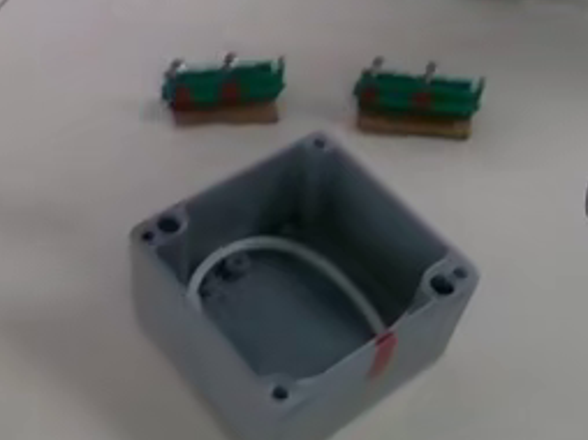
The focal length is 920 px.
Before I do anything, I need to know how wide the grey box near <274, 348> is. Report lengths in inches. Around 3.4 inches.
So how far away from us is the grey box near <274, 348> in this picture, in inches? Around 11.3 inches.
